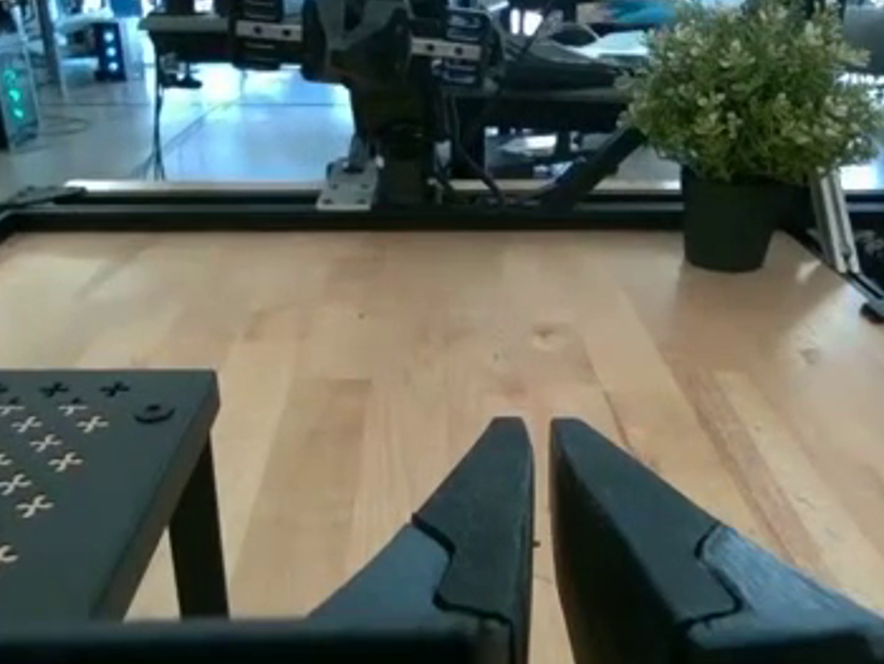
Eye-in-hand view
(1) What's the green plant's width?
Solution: 15.3 centimeters, roughly.
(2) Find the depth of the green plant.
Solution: It's about 57.9 centimeters away.
